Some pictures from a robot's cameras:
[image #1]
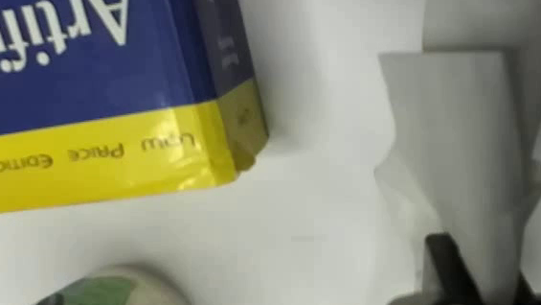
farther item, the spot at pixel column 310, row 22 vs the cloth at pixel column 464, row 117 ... The spot at pixel column 310, row 22.
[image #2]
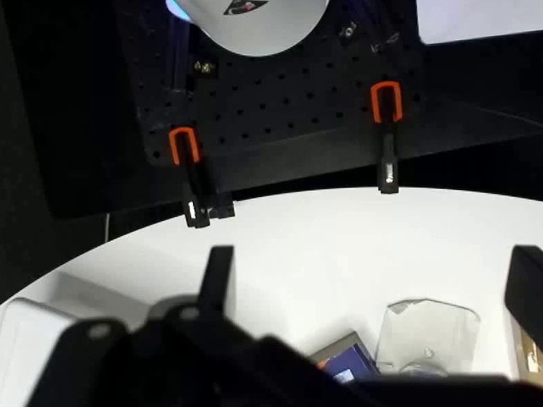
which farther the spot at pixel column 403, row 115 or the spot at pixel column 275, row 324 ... The spot at pixel column 275, row 324.
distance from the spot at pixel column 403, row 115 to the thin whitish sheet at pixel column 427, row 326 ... 0.293 m.
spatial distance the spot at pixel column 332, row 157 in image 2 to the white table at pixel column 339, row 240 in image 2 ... 0.150 m.
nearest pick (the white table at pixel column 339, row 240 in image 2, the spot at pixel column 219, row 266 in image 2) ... The spot at pixel column 219, row 266 in image 2.
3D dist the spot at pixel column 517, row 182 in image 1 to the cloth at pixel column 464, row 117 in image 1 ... 0.018 m.
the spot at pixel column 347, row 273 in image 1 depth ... 0.249 m.
